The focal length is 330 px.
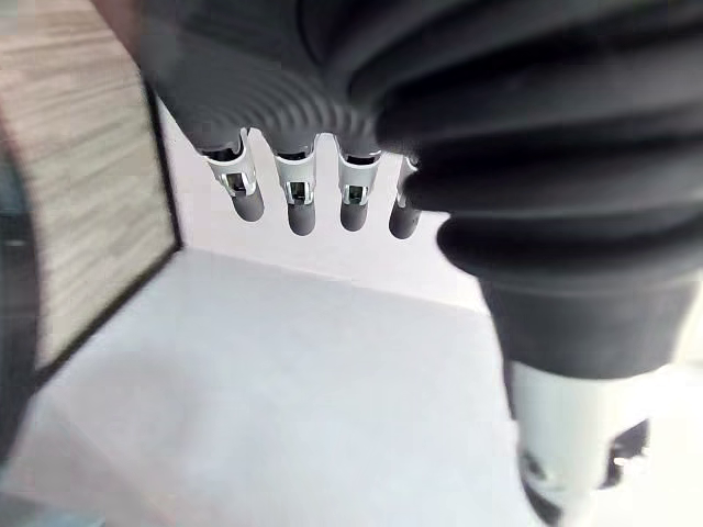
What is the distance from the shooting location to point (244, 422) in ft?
2.946

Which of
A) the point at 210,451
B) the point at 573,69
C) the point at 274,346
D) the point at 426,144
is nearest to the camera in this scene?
the point at 573,69

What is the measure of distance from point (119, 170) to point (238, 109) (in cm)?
123.2

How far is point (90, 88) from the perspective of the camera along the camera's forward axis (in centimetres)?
89.0

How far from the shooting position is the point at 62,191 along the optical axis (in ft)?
2.839

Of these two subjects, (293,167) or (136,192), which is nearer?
(293,167)

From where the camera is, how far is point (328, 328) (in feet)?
3.884

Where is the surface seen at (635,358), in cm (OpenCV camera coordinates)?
(6.8, 2.1, 8.2)

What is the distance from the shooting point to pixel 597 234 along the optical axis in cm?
6.3

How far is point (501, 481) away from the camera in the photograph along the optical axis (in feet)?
2.904

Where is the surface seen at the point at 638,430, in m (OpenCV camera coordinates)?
(0.104, 0.059, 0.124)

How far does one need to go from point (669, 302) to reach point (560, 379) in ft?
0.159

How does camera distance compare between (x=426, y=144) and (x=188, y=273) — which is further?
(x=188, y=273)

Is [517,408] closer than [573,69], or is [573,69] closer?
[573,69]

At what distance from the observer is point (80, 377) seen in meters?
0.921

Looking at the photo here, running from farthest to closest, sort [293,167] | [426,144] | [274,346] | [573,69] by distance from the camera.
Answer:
[274,346] → [293,167] → [426,144] → [573,69]

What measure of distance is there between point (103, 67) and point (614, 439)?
4.242 feet

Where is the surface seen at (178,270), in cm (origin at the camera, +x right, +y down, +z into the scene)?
(-69.8, -1.2, 128.0)

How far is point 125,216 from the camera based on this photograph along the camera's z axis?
1.099 m

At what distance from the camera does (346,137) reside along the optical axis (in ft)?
0.271

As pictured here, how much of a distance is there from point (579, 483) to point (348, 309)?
1.139 meters

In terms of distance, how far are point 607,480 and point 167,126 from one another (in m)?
1.488
